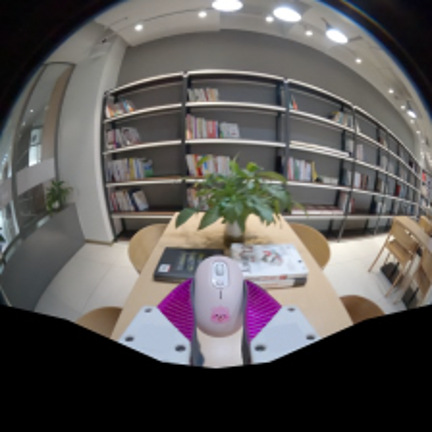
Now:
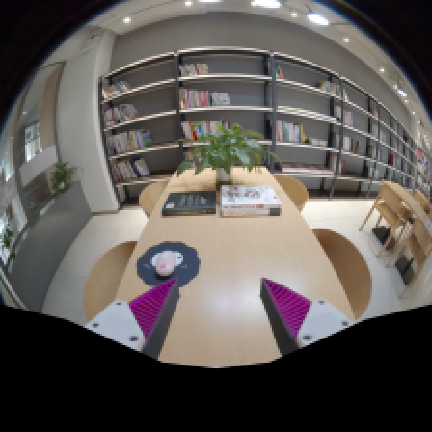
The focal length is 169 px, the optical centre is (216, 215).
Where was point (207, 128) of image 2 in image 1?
[213, 163]
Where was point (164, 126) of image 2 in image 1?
[168, 157]
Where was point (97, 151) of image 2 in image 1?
[94, 175]
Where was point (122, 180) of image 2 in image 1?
[119, 211]
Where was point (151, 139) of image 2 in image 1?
[152, 170]
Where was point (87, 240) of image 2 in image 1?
[78, 268]
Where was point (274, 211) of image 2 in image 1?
[299, 280]
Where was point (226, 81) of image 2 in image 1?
[237, 111]
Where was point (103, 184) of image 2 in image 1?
[98, 212]
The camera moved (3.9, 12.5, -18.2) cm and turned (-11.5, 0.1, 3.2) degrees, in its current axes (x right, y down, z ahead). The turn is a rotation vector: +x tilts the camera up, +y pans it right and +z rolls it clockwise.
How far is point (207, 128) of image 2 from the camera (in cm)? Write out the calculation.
Match in image 1: (213, 163)
Lens distortion: too large to triangulate
Depth by eye: about 189.1 cm
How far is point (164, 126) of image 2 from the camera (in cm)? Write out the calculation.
Match in image 1: (168, 157)
Lens distortion: too large to triangulate
Depth by eye: about 200.7 cm
